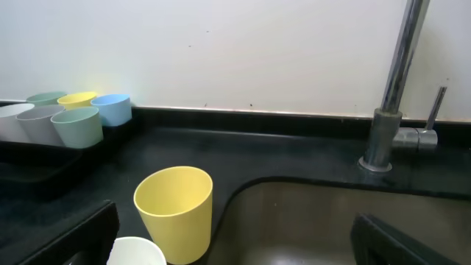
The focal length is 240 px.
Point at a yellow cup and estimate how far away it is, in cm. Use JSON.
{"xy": [174, 192], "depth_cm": 27.7}
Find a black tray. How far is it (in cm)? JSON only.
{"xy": [59, 171], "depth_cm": 35.2}
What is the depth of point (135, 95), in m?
0.558
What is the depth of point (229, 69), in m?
0.484
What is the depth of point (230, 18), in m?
0.440
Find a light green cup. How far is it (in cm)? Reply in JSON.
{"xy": [76, 122], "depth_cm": 40.1}
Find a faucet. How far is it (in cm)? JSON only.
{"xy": [390, 136], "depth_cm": 35.2}
